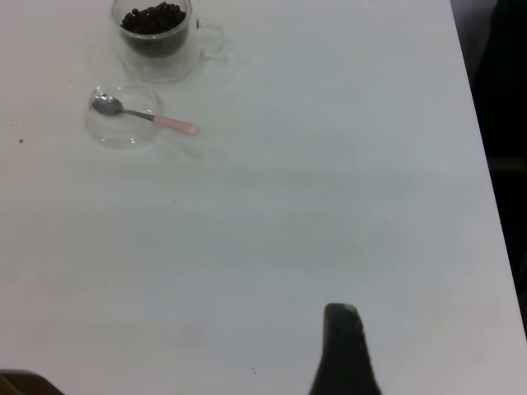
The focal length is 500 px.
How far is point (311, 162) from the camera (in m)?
0.55
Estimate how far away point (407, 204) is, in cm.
52.5
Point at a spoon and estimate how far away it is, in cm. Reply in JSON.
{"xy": [104, 103], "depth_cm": 56.9}
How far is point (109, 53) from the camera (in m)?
0.61
